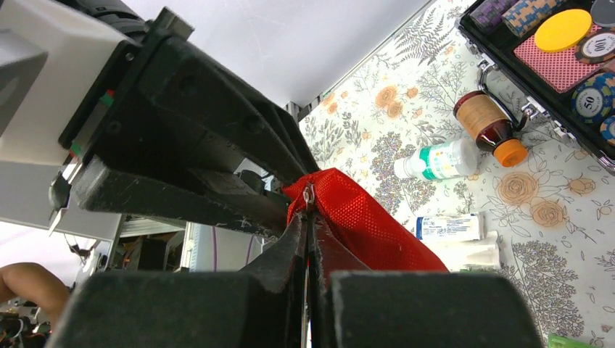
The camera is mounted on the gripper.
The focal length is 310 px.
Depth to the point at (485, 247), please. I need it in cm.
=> 34.4
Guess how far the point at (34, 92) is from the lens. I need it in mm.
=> 105
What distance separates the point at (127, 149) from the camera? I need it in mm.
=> 129
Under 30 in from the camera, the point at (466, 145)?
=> yes
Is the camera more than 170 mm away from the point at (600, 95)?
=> yes
